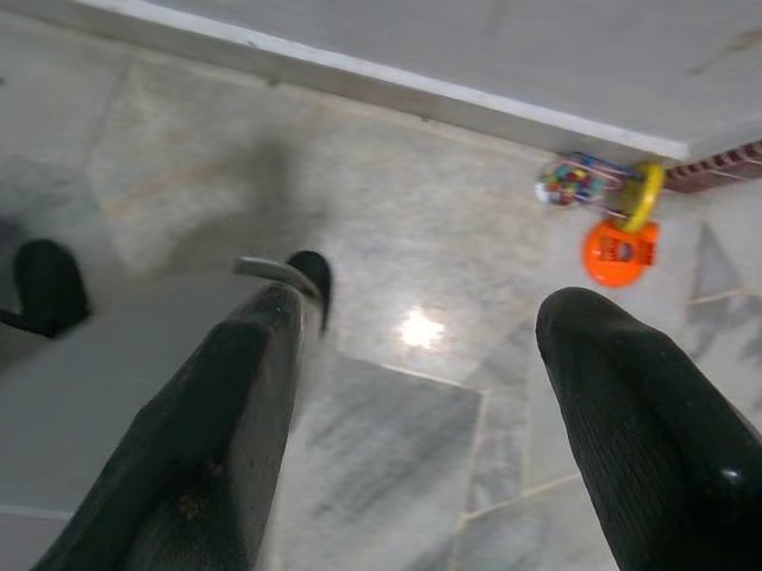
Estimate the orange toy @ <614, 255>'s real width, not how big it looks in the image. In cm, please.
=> I'd say 9 centimeters.
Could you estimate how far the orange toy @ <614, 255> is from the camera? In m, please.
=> The depth is 0.62 meters.
